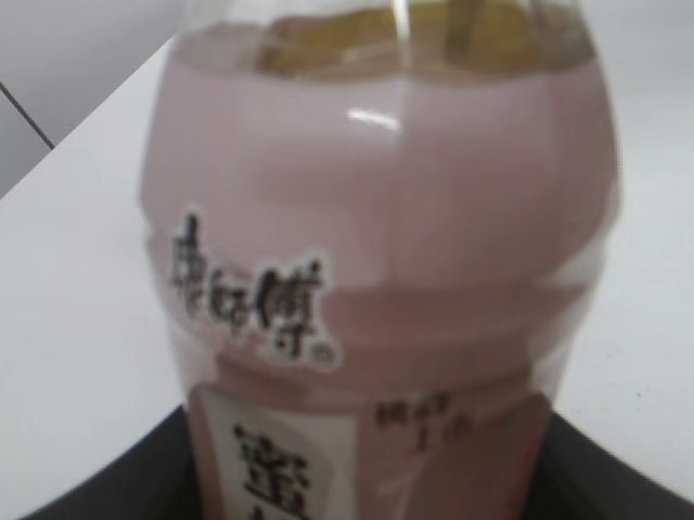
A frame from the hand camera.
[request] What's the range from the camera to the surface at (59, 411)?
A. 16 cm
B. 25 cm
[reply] B. 25 cm
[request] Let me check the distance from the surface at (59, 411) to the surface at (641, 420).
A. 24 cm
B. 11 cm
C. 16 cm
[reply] A. 24 cm
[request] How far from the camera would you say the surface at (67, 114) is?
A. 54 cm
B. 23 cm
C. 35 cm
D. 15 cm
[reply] A. 54 cm
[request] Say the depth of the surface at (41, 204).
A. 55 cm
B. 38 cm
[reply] B. 38 cm
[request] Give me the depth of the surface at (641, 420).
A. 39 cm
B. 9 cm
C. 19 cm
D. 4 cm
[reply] C. 19 cm
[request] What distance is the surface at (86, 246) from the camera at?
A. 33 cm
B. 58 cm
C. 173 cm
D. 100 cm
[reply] A. 33 cm
